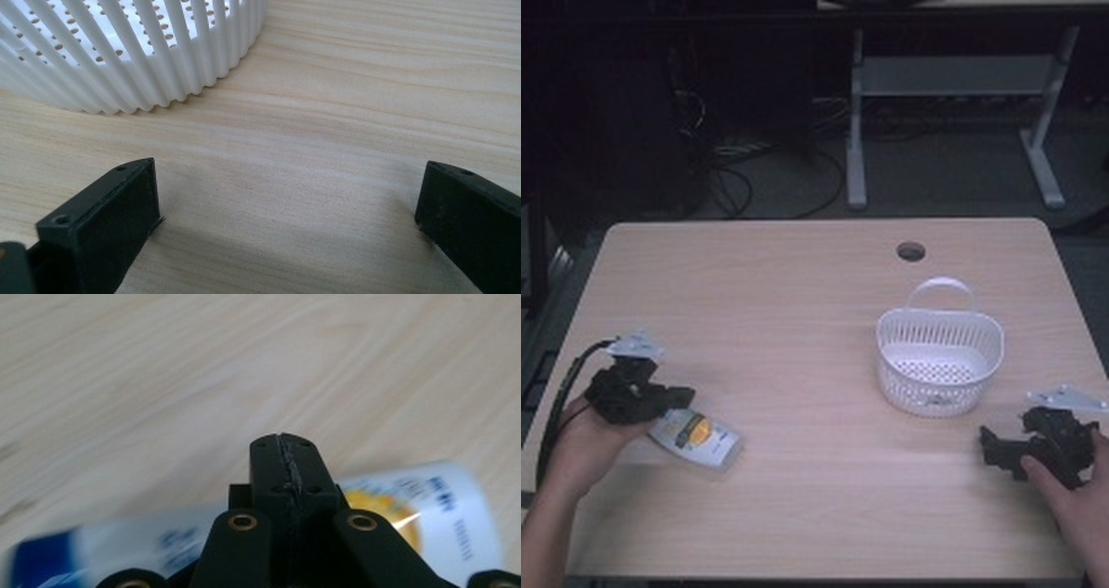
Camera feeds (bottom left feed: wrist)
the surface at (106,515) or the surface at (326,421) nearer to camera
=> The surface at (106,515) is nearer.
Distance from camera to the surface at (322,409): does it exceed 8 centimeters? True or false?
=> true
From the camera's point of view, is the surface at (477,483) more than 8.2 centimeters away? True or false?
=> true
